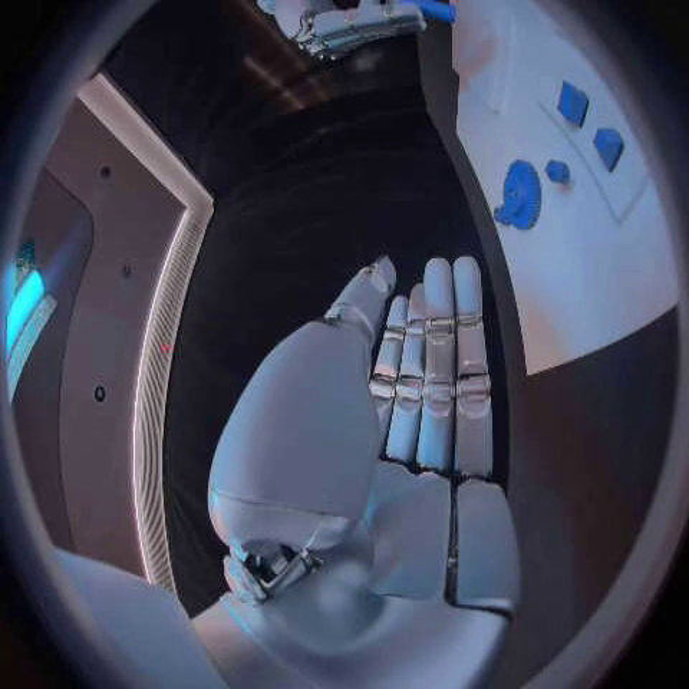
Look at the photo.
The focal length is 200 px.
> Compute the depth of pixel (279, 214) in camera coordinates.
around 99.1 cm
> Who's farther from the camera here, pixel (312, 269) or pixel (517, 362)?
pixel (312, 269)
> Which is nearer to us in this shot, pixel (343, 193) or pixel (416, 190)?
pixel (416, 190)
